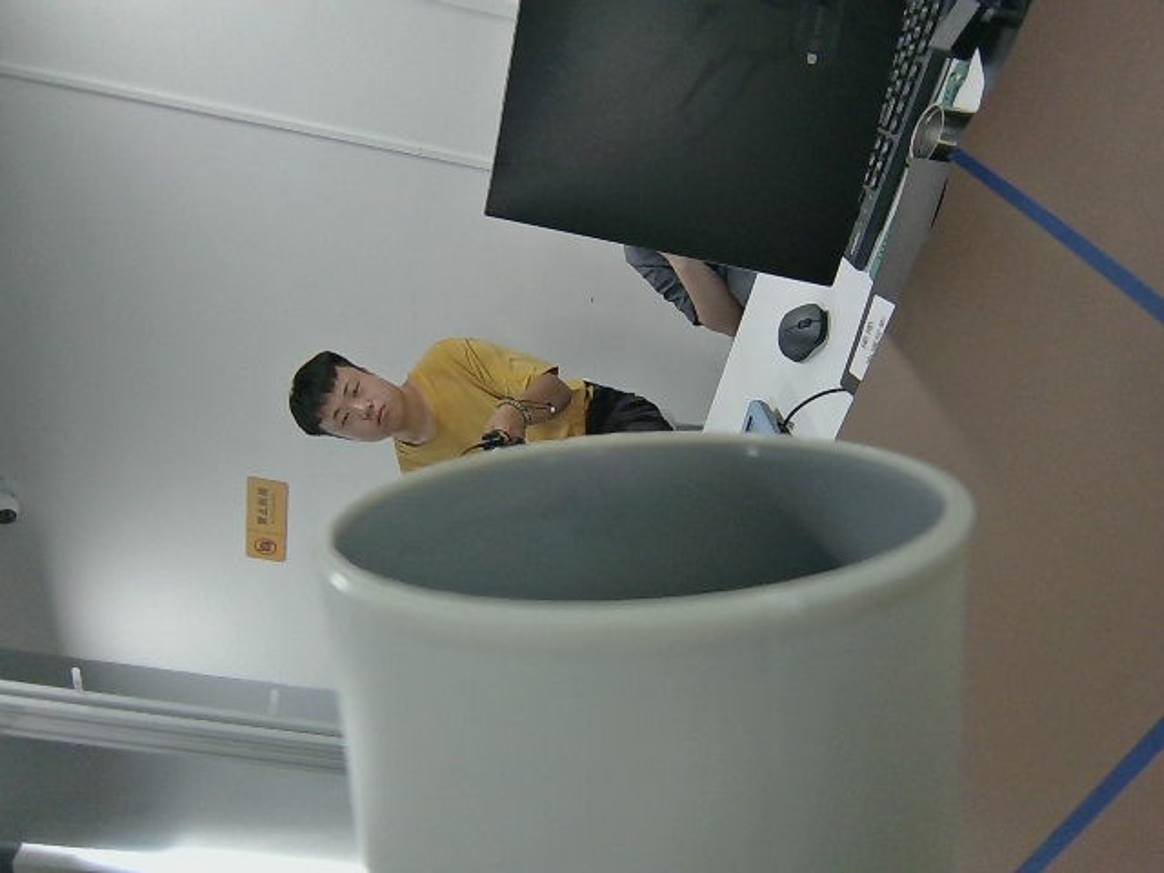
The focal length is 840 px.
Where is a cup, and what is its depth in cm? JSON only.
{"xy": [628, 653], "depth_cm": 8.0}
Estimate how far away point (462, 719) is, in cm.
8.5
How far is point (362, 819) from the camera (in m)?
0.10
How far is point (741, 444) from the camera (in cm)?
14.1
